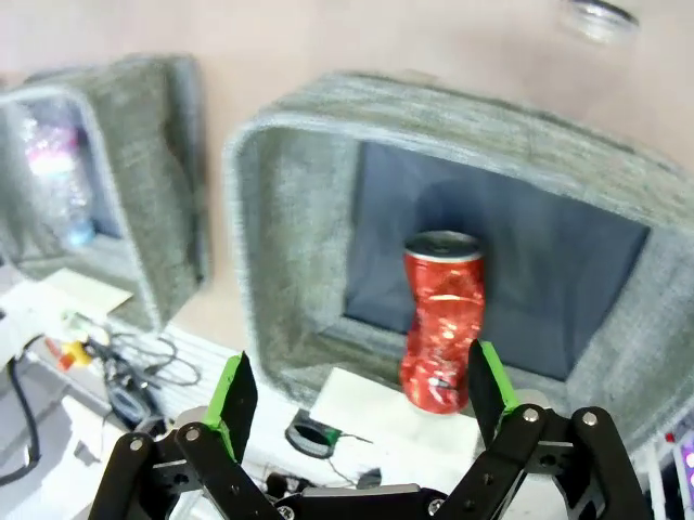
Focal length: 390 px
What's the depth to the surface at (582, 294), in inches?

~10.1 in

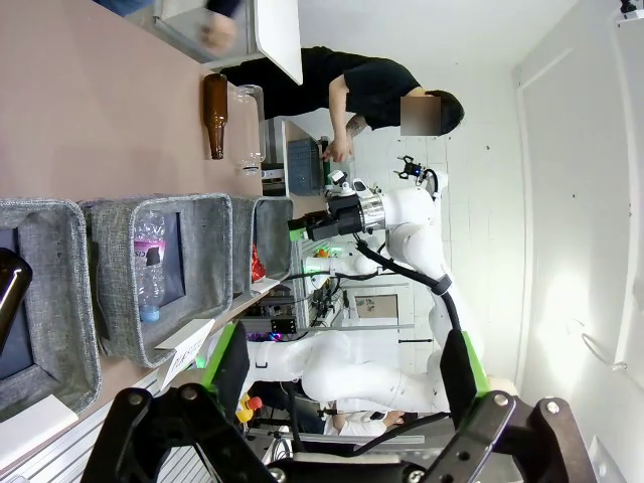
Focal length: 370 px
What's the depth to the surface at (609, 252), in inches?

~84.1 in

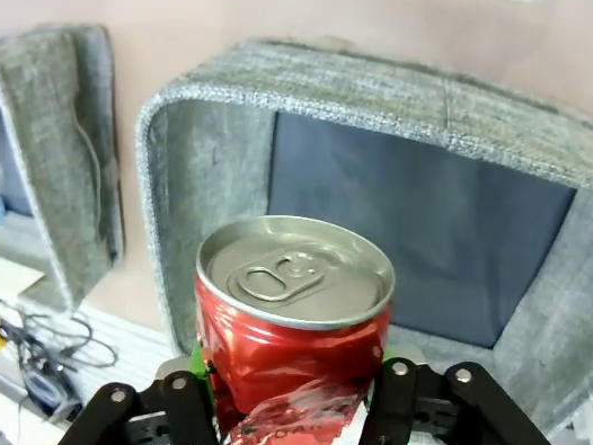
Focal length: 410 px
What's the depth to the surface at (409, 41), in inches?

~8.8 in

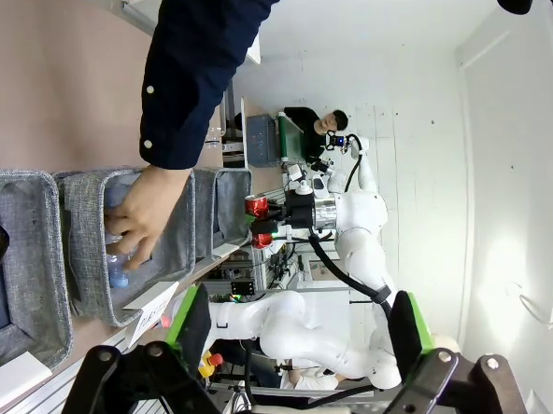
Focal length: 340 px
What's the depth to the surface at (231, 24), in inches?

~12.8 in

